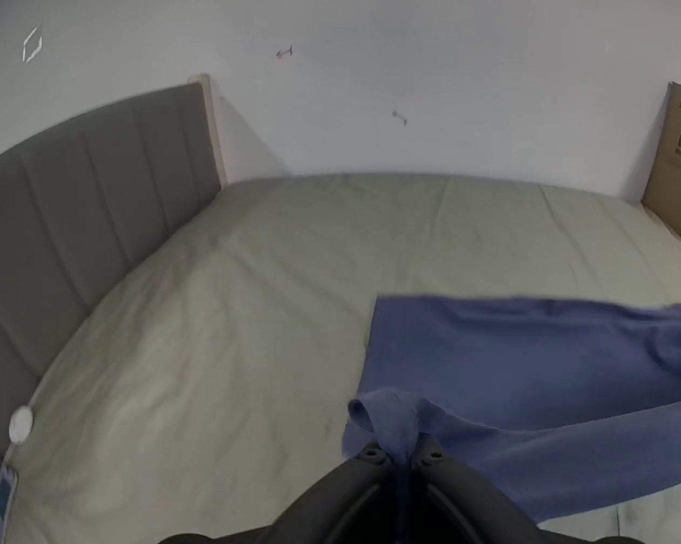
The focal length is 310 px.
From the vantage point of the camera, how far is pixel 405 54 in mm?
722

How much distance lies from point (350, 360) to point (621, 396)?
30.6 cm

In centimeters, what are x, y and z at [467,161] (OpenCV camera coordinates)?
(37.7, -35.2, 85.8)

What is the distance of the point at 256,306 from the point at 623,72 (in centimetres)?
119.2

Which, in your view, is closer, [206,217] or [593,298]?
[593,298]

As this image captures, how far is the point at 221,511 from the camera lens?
202 millimetres

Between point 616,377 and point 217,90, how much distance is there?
1.191m

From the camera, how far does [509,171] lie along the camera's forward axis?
842mm

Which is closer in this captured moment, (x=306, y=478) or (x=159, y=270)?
(x=306, y=478)

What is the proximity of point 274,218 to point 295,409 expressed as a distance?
486 millimetres

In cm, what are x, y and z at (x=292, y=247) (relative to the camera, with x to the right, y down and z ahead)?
(-8.8, -4.5, 55.7)

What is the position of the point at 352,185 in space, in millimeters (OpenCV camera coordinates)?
(26, -234, 821)

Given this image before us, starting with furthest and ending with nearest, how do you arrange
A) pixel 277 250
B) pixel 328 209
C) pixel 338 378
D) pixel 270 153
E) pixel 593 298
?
pixel 270 153 → pixel 328 209 → pixel 277 250 → pixel 593 298 → pixel 338 378

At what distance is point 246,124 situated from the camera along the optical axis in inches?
36.17

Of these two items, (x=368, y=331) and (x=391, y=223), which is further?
(x=391, y=223)

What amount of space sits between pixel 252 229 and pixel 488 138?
713mm

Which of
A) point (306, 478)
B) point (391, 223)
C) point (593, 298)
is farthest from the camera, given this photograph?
point (391, 223)

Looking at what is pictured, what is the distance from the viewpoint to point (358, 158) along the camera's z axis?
36.49 inches

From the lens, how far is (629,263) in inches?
16.65

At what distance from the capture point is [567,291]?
1.235 ft

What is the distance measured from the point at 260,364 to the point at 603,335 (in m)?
0.425

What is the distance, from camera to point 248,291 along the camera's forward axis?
1.506ft

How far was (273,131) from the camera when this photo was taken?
3.016 feet
